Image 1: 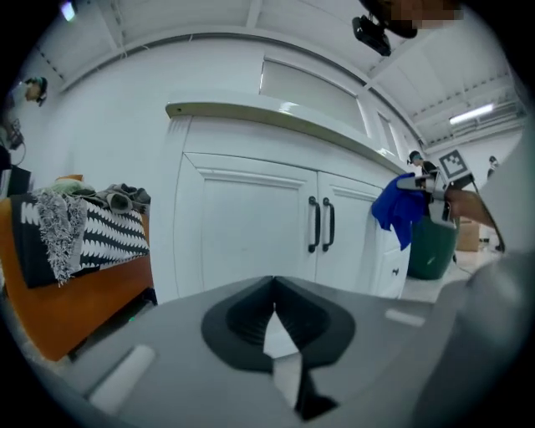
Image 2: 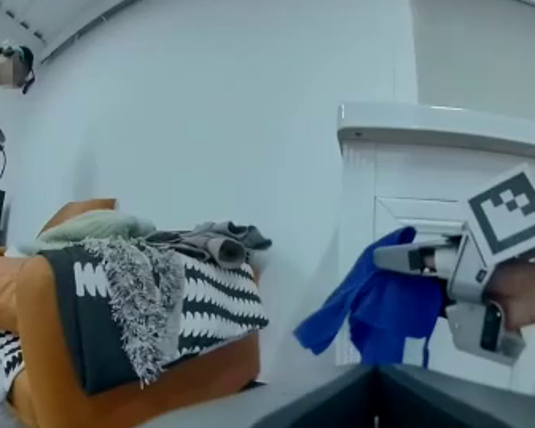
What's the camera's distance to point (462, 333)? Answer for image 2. 0.140m
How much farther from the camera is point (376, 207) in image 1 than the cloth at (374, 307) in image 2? 0.063m
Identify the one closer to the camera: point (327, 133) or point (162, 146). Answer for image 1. point (162, 146)
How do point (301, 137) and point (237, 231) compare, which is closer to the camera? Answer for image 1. point (237, 231)
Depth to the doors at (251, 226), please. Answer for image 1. 0.233m
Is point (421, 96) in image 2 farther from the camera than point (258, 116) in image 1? yep
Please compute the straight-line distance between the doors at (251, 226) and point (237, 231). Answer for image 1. 0.028m
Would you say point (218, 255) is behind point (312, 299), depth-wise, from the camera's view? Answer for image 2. nope
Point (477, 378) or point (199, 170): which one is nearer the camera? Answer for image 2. point (477, 378)
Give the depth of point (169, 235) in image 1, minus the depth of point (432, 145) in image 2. -0.117m
